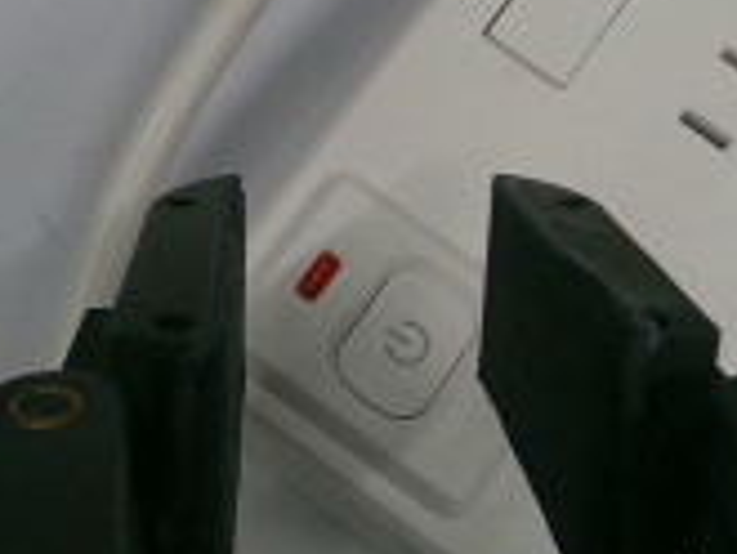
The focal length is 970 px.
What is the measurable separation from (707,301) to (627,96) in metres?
0.030

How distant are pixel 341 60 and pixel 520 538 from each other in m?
0.082

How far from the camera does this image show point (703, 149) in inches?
5.43

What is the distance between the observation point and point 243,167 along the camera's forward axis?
0.502 feet

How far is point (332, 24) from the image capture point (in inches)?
6.37

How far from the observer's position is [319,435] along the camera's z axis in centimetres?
12.0

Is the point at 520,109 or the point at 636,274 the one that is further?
the point at 520,109

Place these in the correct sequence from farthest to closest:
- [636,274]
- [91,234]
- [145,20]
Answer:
[145,20], [91,234], [636,274]

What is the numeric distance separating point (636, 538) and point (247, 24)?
0.298 feet

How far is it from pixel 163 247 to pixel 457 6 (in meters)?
0.069

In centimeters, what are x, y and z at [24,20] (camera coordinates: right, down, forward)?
(-5.6, -4.2, 15.2)

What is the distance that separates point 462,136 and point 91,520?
8.4cm

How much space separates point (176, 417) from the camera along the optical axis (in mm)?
74

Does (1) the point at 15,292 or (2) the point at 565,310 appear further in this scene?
(1) the point at 15,292

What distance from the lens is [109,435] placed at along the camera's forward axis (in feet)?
0.224

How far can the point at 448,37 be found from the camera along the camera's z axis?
5.32 inches

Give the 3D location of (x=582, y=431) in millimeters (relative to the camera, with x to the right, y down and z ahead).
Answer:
(18, 13, 84)

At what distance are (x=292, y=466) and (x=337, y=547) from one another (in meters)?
0.019

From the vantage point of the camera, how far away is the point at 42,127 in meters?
0.148

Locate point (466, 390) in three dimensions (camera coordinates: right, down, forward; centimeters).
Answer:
(1.2, 1.4, 12.2)

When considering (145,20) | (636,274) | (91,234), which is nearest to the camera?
(636,274)

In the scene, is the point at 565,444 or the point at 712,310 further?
the point at 712,310

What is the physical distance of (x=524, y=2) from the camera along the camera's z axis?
0.139 m
